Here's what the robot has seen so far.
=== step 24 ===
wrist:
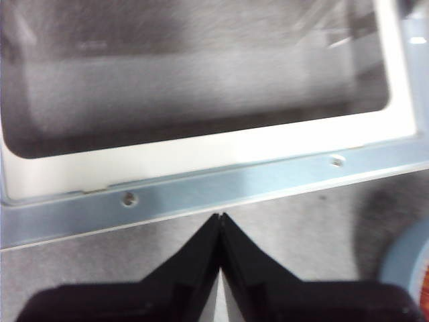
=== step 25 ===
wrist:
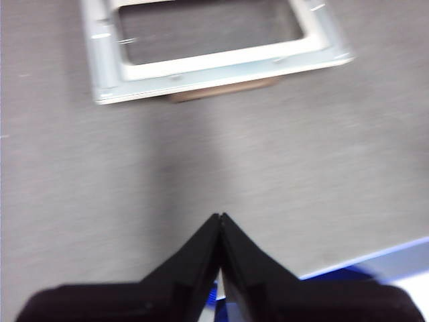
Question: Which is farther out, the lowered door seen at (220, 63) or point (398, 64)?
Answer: point (398, 64)

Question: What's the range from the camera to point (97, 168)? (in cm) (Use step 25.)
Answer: 33.3 centimeters

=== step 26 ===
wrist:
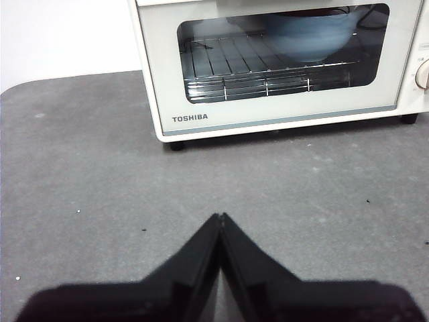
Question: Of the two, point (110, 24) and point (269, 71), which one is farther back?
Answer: point (110, 24)

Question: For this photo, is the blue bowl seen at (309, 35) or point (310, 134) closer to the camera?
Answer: the blue bowl seen at (309, 35)

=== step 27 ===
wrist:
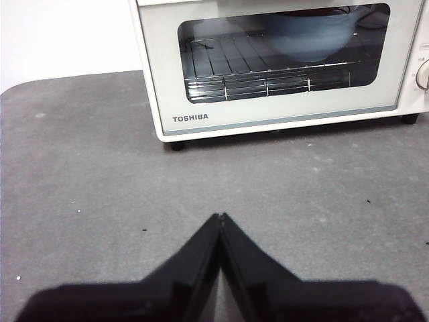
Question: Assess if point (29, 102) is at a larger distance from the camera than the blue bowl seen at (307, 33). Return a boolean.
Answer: true

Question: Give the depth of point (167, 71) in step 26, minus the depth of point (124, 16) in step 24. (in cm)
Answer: 12.1 centimeters

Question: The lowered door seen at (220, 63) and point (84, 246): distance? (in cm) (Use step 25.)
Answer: 24.0 centimeters

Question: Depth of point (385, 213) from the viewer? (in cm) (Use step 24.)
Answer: 24.1 centimeters

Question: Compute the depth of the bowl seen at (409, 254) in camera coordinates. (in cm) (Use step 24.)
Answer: 19.5 centimeters

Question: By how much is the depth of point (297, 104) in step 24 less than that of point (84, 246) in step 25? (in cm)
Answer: 7.9 centimeters

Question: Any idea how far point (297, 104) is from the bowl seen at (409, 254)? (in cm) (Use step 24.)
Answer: 12.4 centimeters

